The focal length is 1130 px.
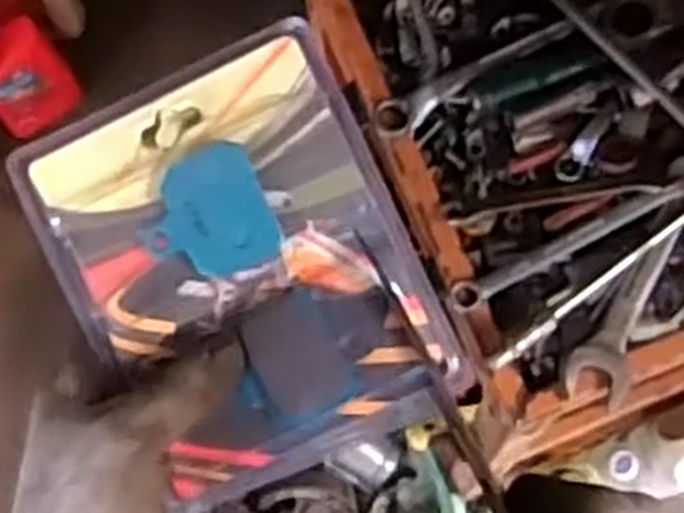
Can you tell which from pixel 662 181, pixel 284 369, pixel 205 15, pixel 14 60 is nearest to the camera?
pixel 284 369

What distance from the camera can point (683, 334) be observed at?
2.353ft

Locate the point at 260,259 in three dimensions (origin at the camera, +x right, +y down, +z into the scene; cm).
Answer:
(-3.3, 0.1, 46.0)

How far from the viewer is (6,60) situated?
1.48 meters

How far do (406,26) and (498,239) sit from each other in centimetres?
16.6

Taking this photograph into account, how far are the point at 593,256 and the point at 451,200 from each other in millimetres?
97

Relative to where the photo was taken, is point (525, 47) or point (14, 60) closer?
point (525, 47)

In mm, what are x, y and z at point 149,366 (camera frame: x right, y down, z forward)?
(-78, 44, 454)

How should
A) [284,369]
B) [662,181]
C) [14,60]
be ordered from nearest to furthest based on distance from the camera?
[284,369] < [662,181] < [14,60]

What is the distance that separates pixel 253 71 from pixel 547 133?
1.083ft

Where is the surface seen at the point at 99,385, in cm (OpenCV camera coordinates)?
(-9.7, 5.2, 45.1)

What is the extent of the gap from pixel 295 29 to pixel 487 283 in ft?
1.01

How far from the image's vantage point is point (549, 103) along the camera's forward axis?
71.3 cm

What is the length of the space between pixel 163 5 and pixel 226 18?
0.329 ft

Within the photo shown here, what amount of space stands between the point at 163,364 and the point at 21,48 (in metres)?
1.13

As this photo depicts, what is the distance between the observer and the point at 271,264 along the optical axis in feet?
1.51

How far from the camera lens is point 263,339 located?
459 mm

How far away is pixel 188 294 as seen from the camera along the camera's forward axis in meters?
0.47

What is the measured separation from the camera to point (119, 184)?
46.6cm

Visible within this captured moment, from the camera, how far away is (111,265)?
0.47 metres

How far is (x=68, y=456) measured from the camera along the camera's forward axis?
0.42 meters

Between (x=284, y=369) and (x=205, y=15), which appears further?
(x=205, y=15)

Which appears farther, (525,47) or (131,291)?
(525,47)
